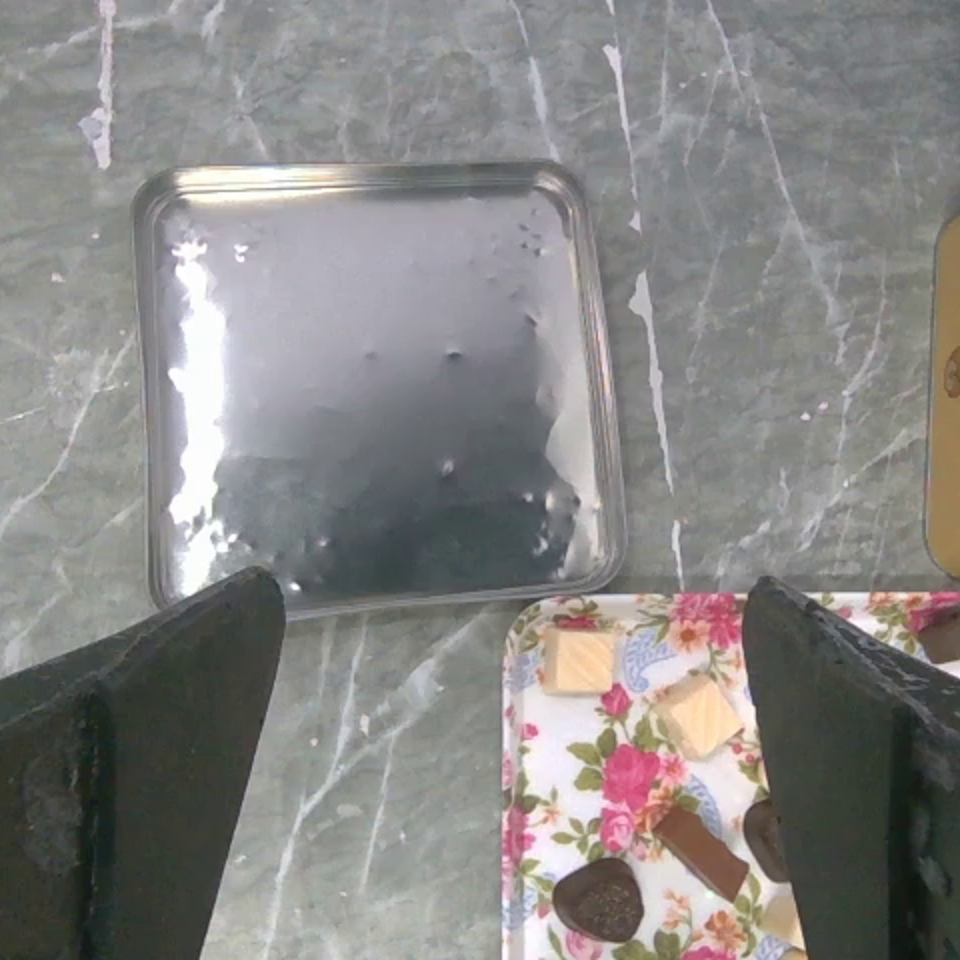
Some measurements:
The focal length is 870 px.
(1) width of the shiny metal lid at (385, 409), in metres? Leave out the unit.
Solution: 0.188
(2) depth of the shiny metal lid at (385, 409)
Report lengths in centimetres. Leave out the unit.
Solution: 35.4
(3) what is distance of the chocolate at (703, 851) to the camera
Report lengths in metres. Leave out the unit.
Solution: 0.342
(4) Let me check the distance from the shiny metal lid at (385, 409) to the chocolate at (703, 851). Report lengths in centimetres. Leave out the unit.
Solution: 21.9
